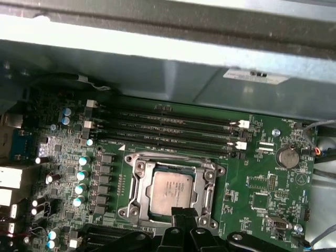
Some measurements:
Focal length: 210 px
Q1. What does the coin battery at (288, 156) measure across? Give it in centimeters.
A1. Best guess: 2.3 cm.

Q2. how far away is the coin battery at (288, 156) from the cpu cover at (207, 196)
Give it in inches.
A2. 3.6 in

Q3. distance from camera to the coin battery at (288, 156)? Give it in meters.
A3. 0.207 m from the camera.

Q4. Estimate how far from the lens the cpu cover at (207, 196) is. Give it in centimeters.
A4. About 20.5 cm from the camera.

